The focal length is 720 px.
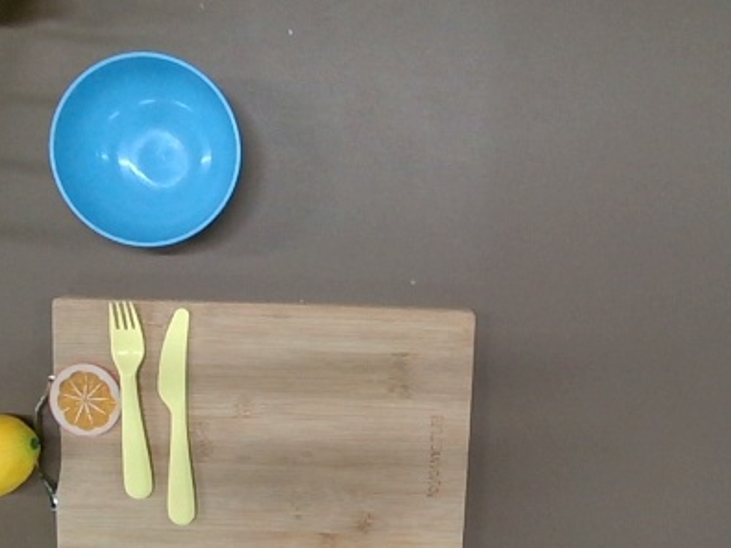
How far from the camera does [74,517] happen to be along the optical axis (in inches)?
22.20

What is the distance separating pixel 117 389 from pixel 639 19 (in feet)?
1.620

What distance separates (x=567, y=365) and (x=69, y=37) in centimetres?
46.4

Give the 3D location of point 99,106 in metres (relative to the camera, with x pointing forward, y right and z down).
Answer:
(0.520, -0.193, -0.121)

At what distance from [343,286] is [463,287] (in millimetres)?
95

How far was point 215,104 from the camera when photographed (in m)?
0.515

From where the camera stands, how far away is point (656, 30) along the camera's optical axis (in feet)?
1.835

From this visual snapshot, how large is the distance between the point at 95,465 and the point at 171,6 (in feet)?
1.189

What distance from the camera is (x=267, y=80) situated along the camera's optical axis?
0.554 meters

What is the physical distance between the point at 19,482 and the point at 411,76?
0.436 metres

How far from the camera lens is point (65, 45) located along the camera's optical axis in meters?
0.548

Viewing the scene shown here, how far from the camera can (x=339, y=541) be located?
57.0 centimetres

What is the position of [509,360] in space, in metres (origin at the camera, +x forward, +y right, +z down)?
(0.574, 0.115, 0.069)

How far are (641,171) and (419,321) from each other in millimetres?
209

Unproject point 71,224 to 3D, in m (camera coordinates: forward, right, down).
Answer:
(0.558, -0.231, -0.038)

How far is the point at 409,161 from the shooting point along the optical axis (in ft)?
1.843

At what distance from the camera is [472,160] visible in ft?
1.846

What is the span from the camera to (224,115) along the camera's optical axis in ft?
1.690
